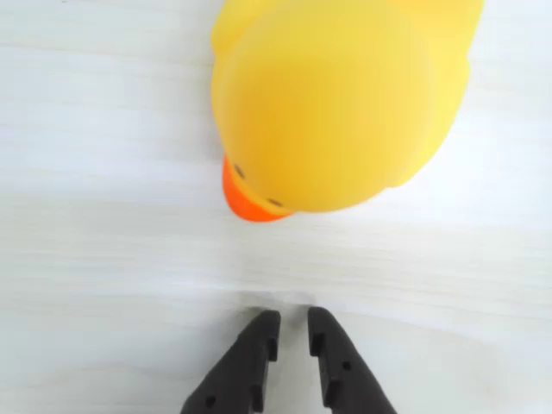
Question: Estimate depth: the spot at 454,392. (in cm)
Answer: 12.8

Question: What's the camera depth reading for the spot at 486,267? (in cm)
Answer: 12.6

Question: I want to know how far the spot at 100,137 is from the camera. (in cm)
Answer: 12.3

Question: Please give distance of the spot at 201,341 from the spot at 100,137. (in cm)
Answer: 9.4

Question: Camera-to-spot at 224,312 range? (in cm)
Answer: 12.6

